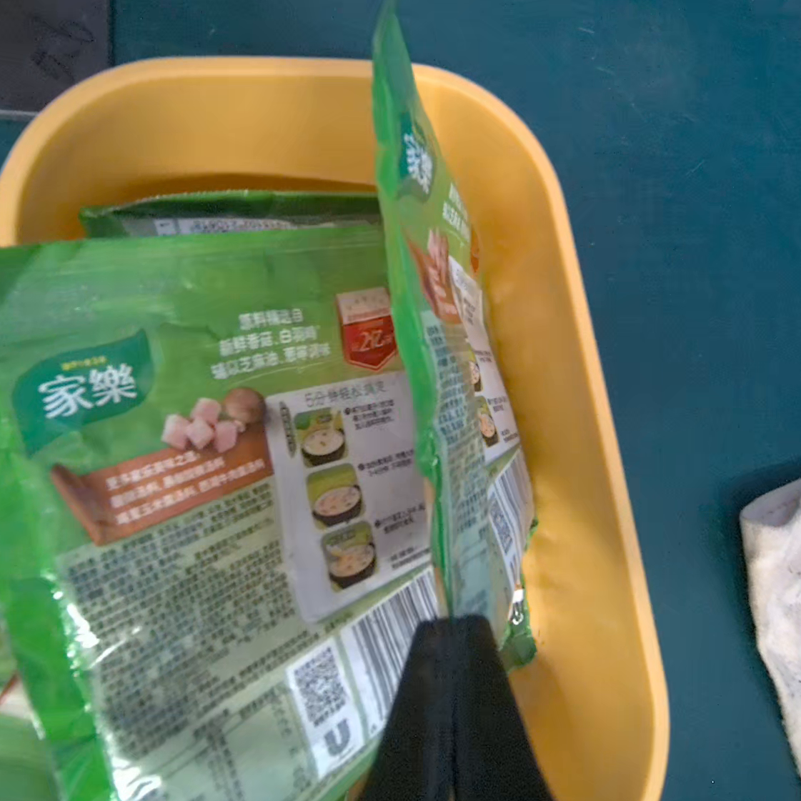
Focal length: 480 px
[request] how much further does the gripper need to advance to be level with the yellow tub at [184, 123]
(in cm) Leave out the unit.
[reply] 10.4
[request] Is the tool tip left of the yellow tub? (yes/no)
[reply] No
[request] In order to align with the packet at [170, 389], should the arm translate left or right?
[reply] left
[request] what's the forward distance to the packet at [170, 389] from the fingertips along the gripper's pointing direction
(in cm) Leave out the unit.
[reply] 4.3
[request] Up or down in my own frame, to aim at the packet at [170, 389]?
[reply] up
[request] how far is the yellow tub off the gripper line vertically in the hand cam
(in cm)
[reply] up by 8.7
